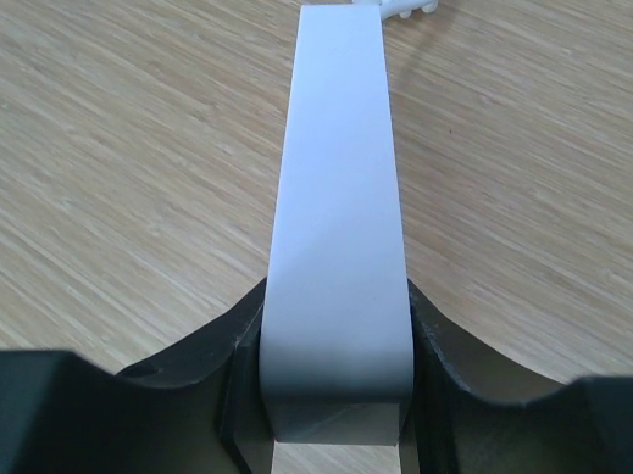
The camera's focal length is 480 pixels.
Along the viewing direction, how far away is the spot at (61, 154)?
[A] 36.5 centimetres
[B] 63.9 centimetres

[A] 36.5 centimetres

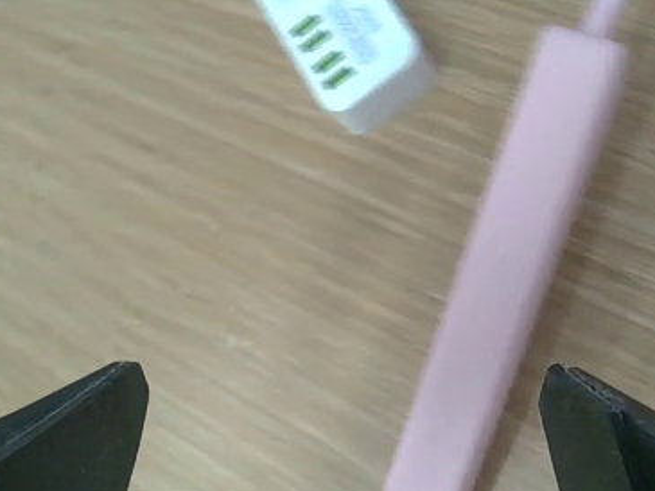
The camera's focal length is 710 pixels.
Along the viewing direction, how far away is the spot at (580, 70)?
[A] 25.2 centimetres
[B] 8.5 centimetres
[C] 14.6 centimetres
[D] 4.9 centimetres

[A] 25.2 centimetres

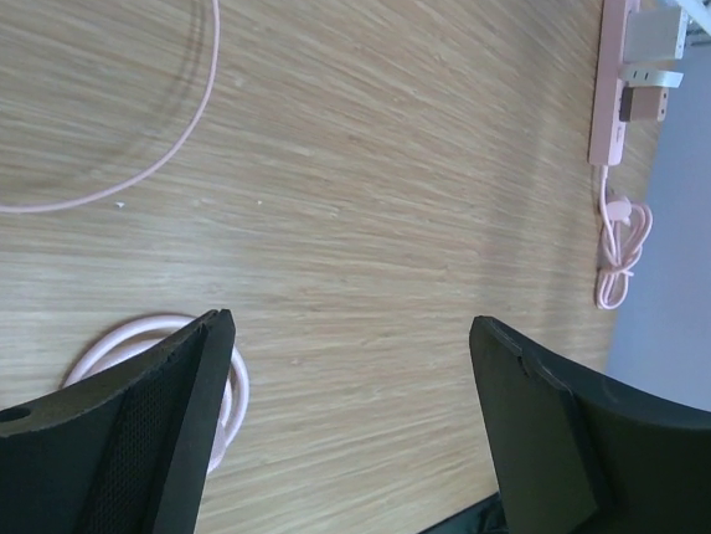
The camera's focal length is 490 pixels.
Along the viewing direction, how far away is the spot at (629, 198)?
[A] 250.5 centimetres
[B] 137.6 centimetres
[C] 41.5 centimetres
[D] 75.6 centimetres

[D] 75.6 centimetres

